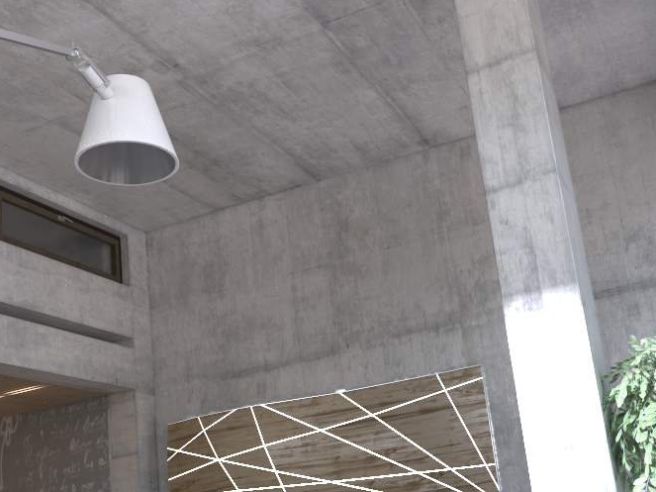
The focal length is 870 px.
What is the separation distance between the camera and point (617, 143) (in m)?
7.96

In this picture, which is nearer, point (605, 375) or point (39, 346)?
point (605, 375)

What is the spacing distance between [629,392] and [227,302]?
5826 mm

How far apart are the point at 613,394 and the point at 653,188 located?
158 inches

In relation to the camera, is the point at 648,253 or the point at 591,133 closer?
the point at 648,253

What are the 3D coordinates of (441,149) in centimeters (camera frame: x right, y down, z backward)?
(114, -95, -877)

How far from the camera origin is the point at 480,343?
8.01 metres

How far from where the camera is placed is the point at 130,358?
366 inches

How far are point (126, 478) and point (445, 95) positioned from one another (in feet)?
16.5

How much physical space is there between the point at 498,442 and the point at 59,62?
15.8 ft

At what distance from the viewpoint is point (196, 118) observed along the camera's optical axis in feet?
25.9

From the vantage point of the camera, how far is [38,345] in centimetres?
817

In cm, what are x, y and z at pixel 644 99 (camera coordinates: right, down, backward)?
(292, -135, -796)

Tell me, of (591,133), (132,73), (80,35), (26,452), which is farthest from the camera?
(26,452)

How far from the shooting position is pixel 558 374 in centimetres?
425

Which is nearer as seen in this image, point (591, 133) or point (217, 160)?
point (591, 133)

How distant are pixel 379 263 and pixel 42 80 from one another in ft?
11.4

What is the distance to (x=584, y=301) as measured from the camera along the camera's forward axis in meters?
4.39

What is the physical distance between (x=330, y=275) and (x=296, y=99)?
1.99 metres

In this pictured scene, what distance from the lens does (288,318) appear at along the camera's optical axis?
29.6ft

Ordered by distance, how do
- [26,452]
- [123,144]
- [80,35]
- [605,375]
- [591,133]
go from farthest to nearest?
[26,452] → [591,133] → [80,35] → [605,375] → [123,144]

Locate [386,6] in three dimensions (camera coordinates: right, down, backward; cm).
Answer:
(44, -175, -661)

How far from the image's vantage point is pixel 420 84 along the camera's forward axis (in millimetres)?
7674
